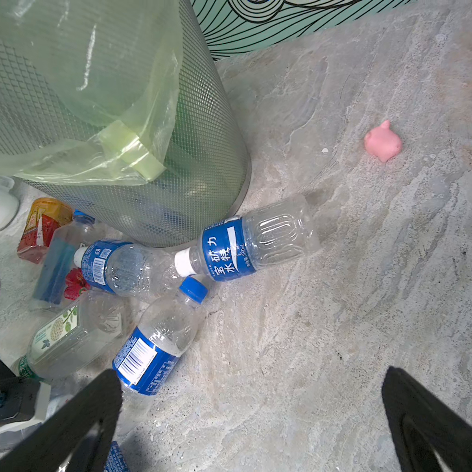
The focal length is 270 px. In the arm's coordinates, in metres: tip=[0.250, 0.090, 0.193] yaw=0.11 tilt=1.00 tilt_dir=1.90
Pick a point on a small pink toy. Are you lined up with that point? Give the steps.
Small pink toy: at (382, 143)
Spot straight below the gripper: (311, 384)
Gap right in the image ≈ 0.110 m
Gap up in the image ≈ 0.227 m
Image right, in the arm's axes = (cos(yaw), sin(yaw)) = (cos(0.11), sin(0.11)) = (0.994, 0.110)
Image up, in the arm's axes = (-sin(yaw), cos(yaw)) = (-0.110, 0.994)
Move = gap right × image right + gap up × image up = 0.110 × (0.994, 0.110) + 0.227 × (-0.110, 0.994) = (0.084, 0.238) m
Goal = tip + move = (0.250, 0.090) + (0.084, 0.238) = (0.334, 0.328) m
Length of the move = √(0.084² + 0.238²) = 0.252 m
Lined up (within 0.02 m)? 0.252 ≥ 0.02, so no
